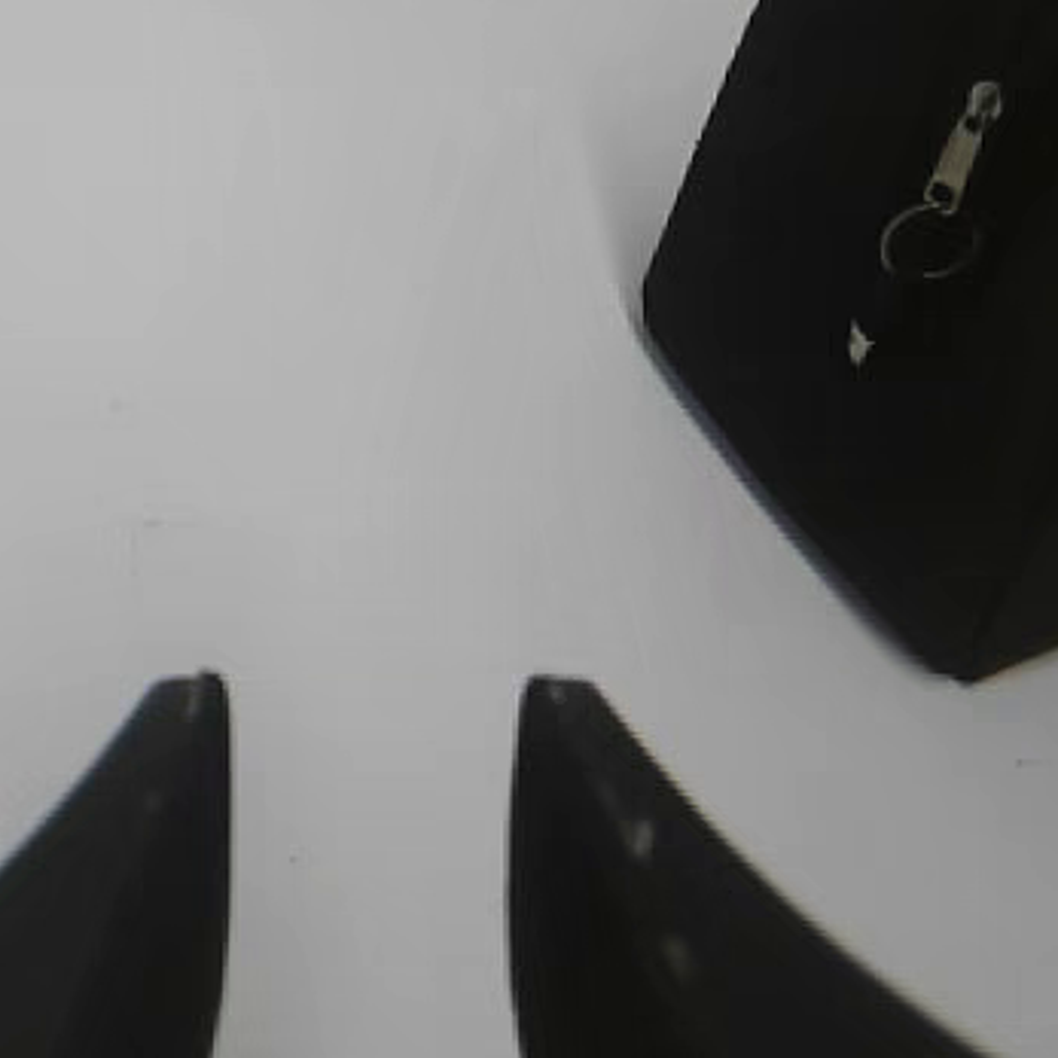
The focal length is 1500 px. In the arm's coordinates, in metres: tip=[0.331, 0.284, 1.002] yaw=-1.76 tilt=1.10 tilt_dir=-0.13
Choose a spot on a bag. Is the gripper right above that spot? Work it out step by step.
Bag: at (1007, 275)
Where the gripper would land: below the image
Offset right in the image ≈ 0.120 m
Offset up in the image ≈ 0.167 m
Image right, in the arm's axes = (cos(yaw), sin(yaw)) = (cos(-1.76), sin(-1.76)) = (-0.188, -0.982)
Image up, in the arm's axes = (-sin(yaw), cos(yaw)) = (0.982, -0.188)
Move = offset right × image right + offset up × image up = 0.120 × (-0.188, -0.982) + 0.167 × (0.982, -0.188) = (0.141, -0.149) m
Target = tip + move = (0.331, 0.284) + (0.141, -0.149) = (0.472, 0.135) m
Distance to move = √(0.141² + (-0.149)²) = 0.205 m
Lined up (within 0.02 m)? 0.205 ≥ 0.02, so no
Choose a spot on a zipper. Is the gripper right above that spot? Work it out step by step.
Zipper: at (955, 184)
Where the gripper would land: below the image
Offset right in the image ≈ 0.113 m
Offset up in the image ≈ 0.183 m
Image right, in the arm's axes = (cos(yaw), sin(yaw)) = (cos(-1.76), sin(-1.76)) = (-0.188, -0.982)
Image up, in the arm's axes = (-sin(yaw), cos(yaw)) = (0.982, -0.188)
Move = offset right × image right + offset up × image up = 0.113 × (-0.188, -0.982) + 0.183 × (0.982, -0.188) = (0.158, -0.145) m
Target = tip + move = (0.331, 0.284) + (0.158, -0.145) = (0.489, 0.139) m
Distance to move = √(0.158² + (-0.145)²) = 0.214 m
Lined up (within 0.02 m)? 0.214 ≥ 0.02, so no
